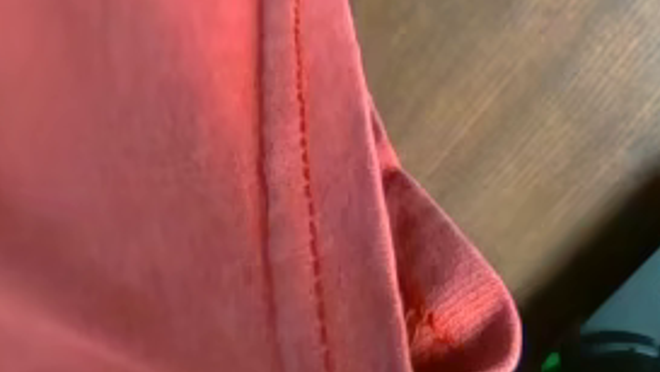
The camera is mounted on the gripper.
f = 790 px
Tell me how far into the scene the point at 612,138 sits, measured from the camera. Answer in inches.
About 11.5 inches.
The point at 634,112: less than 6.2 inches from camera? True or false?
False.
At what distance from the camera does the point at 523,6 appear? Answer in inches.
About 11.3 inches.
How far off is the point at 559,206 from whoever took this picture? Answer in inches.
About 11.9 inches.
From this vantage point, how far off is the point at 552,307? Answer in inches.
About 12.3 inches.
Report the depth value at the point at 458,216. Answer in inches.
About 12.2 inches.
